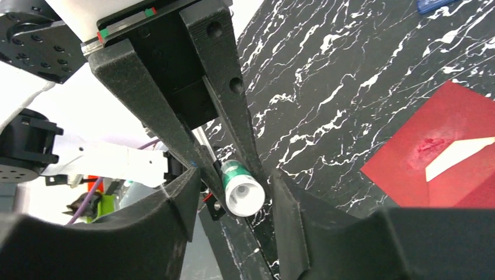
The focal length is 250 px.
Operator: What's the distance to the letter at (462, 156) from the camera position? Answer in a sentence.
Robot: The estimated depth of the letter at (462, 156) from the camera is 304 millimetres.
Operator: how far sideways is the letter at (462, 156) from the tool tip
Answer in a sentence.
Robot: I need to move sideways to line up with the letter at (462, 156), and the move is 269 millimetres right.
